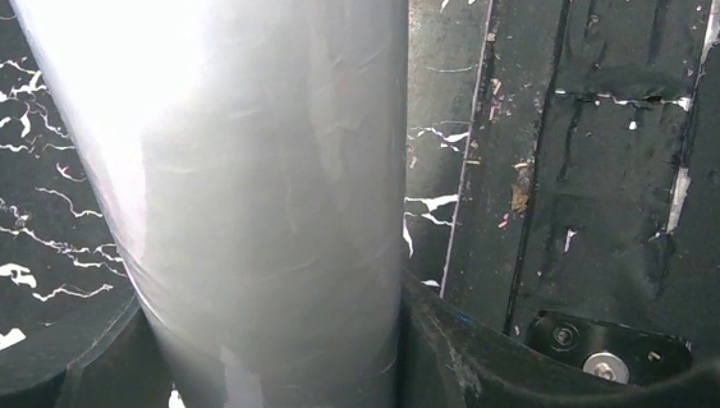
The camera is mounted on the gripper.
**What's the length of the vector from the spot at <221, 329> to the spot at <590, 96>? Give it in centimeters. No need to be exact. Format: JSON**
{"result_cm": 26}

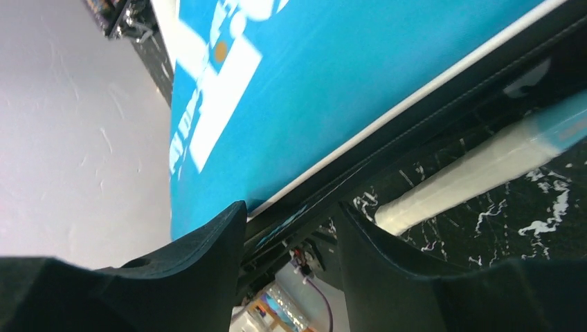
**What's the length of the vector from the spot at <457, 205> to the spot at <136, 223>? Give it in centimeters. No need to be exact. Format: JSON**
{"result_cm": 71}

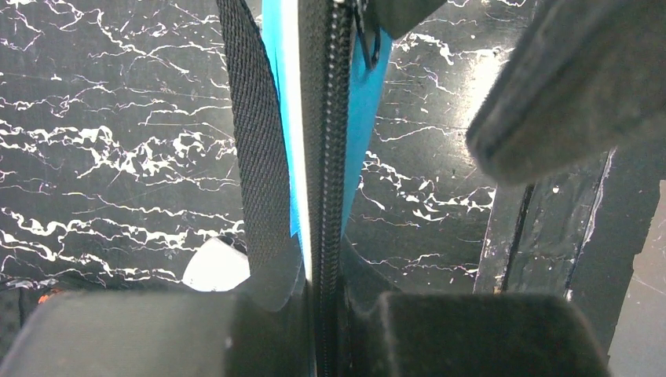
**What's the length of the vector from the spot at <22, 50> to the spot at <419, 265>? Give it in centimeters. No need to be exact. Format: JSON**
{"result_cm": 59}

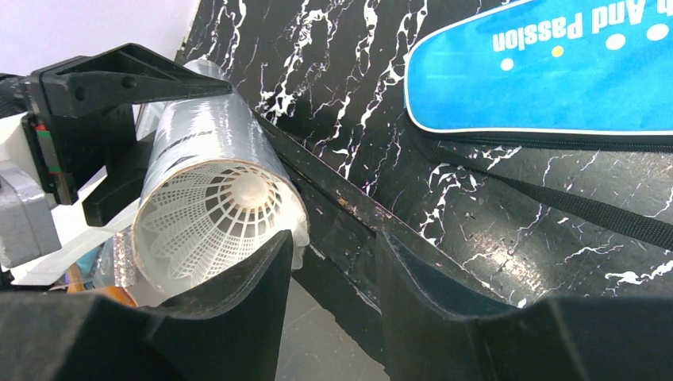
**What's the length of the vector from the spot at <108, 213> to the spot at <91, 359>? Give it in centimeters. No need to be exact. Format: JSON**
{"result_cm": 24}

